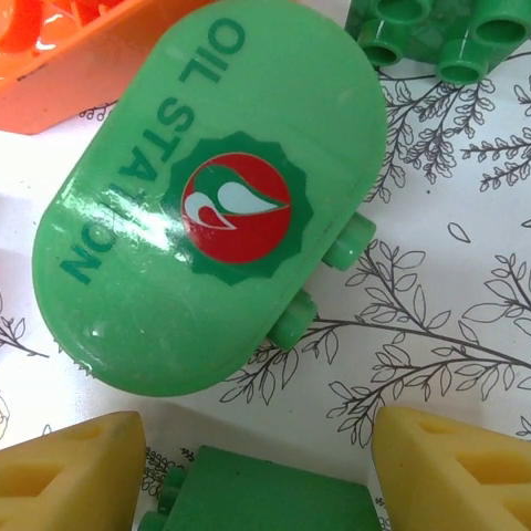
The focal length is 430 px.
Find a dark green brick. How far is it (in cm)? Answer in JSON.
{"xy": [263, 496], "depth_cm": 8.4}
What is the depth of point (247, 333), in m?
0.06
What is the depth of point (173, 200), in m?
0.06
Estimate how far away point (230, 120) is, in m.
0.06
